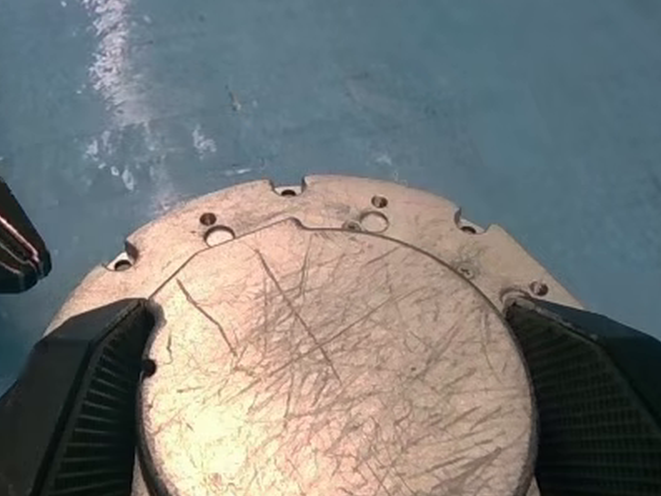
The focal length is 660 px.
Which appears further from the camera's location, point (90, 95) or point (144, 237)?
point (90, 95)

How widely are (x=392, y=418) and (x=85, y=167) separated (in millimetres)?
135

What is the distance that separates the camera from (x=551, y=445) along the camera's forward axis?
0.295ft

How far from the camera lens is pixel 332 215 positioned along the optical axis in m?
0.117

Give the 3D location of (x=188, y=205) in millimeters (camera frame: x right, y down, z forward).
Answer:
(-27, -8, 121)

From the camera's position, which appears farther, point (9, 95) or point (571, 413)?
point (9, 95)

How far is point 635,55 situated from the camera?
9.01 inches

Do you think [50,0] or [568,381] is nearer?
[568,381]

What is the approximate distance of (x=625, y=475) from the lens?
2.97 inches

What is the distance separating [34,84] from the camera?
207 millimetres

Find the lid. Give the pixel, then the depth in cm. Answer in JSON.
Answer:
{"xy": [328, 378], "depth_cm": 9.3}

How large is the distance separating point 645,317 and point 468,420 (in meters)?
0.101

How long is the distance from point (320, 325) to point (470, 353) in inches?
0.85

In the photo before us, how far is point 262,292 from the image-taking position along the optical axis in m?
0.102

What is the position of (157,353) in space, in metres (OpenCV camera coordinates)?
(-0.025, 0.016, 0.094)

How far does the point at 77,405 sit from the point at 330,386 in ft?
0.114

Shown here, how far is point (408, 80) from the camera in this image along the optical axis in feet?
0.715

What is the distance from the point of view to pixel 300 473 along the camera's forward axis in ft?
0.276
